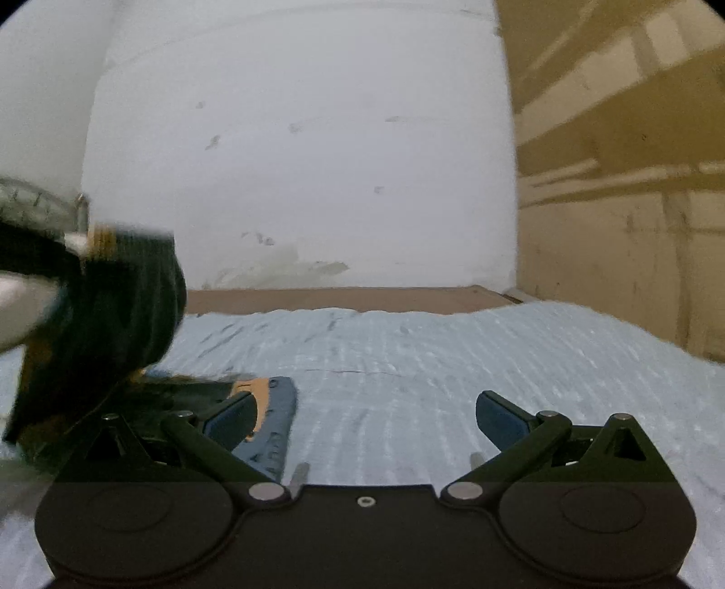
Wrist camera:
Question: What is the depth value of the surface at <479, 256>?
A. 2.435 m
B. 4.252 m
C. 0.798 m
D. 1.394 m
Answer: D.

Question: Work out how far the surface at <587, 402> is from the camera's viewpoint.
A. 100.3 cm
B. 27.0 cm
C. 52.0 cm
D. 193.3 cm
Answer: B.

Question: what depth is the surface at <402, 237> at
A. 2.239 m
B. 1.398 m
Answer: B.

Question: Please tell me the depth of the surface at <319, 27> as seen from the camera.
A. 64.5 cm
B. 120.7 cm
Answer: B.

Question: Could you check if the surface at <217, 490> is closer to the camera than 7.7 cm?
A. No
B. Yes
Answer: B.

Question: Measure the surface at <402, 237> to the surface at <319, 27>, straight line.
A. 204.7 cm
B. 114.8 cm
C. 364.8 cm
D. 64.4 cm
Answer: B.

